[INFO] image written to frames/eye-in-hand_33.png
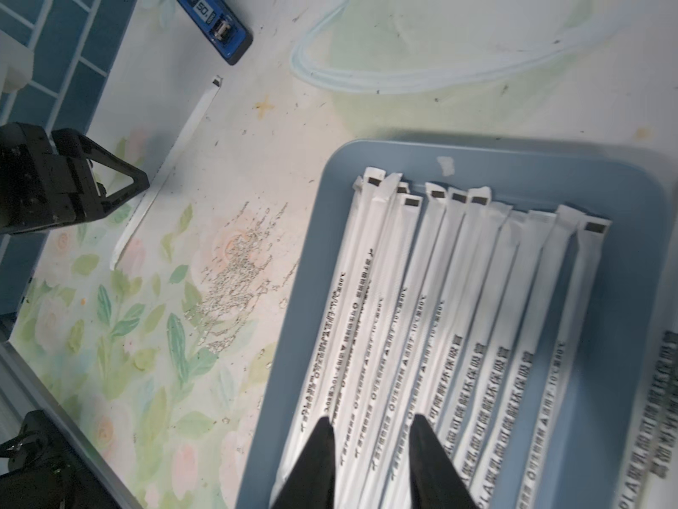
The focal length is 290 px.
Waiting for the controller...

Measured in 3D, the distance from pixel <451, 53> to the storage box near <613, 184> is 0.15 m.
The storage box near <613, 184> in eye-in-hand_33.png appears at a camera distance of 0.15 m.
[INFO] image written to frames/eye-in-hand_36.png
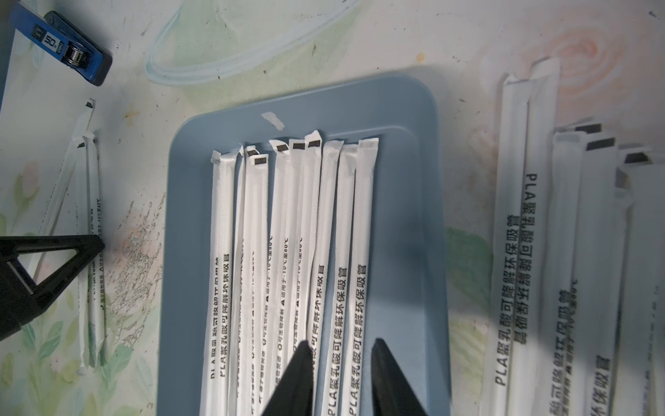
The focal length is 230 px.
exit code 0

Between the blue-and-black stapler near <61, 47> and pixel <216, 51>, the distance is 0.18 m.
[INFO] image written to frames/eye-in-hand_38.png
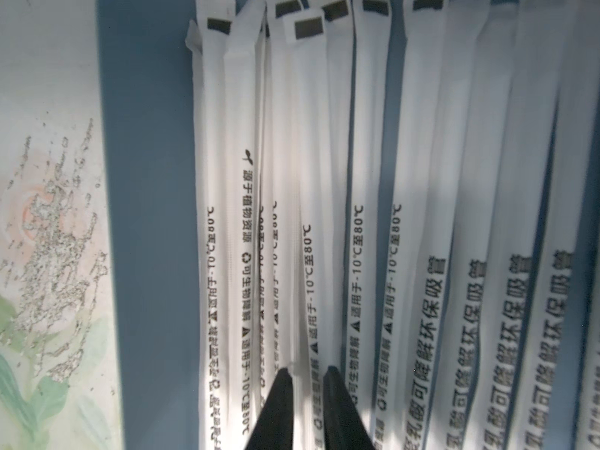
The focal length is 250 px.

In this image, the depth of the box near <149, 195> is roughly 0.09 m.
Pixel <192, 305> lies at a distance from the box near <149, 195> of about 0.05 m.
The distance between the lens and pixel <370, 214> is 0.09 m.
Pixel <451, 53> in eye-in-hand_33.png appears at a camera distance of 0.22 m.
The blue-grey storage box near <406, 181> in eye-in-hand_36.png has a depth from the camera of 0.16 m.
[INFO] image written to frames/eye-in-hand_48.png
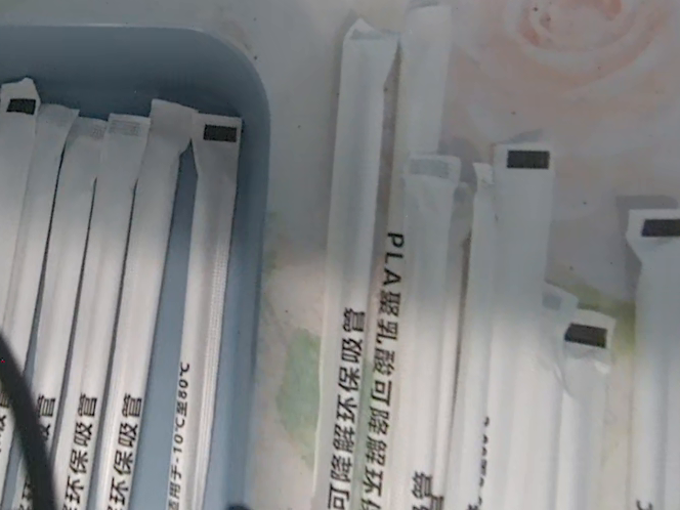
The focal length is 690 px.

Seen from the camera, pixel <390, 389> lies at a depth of 0.22 m.
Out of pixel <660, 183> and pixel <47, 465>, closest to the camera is pixel <47, 465>.
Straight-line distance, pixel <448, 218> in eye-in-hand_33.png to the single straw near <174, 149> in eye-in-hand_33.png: 0.32 m.
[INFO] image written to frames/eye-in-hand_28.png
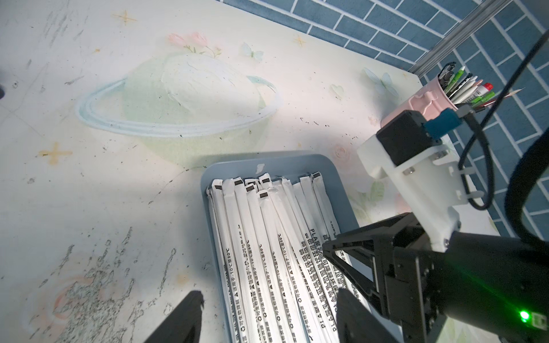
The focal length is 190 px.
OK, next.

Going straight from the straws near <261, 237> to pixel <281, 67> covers 0.31 m.
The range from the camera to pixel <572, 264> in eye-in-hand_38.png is 0.08 m.
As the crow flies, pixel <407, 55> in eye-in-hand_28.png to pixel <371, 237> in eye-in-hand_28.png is 0.70 m.
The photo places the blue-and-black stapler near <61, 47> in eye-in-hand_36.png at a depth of 0.25 m.
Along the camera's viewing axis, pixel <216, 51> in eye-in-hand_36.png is 0.23 m out.
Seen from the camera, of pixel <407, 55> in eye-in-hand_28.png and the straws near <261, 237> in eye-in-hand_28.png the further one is pixel <407, 55> in eye-in-hand_28.png.
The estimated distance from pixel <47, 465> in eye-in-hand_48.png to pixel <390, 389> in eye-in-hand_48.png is 0.10 m.
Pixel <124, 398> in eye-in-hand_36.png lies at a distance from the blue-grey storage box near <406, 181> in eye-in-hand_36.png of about 0.32 m.
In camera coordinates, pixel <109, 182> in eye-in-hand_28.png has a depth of 0.20 m.
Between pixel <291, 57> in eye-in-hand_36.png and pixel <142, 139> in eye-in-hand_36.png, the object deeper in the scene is pixel <142, 139> in eye-in-hand_36.png.
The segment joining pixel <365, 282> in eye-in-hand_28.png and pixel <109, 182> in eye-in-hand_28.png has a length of 0.26 m.
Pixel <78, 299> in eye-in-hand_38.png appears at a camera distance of 0.14 m.
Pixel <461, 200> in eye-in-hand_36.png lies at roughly 0.15 m from the camera.
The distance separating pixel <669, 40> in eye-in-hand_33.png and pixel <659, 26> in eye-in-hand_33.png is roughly 0.01 m.
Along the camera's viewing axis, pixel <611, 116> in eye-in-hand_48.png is 0.23 m out.
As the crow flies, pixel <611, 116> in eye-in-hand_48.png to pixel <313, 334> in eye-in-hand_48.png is 0.10 m.
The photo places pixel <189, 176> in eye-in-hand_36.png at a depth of 0.19 m.
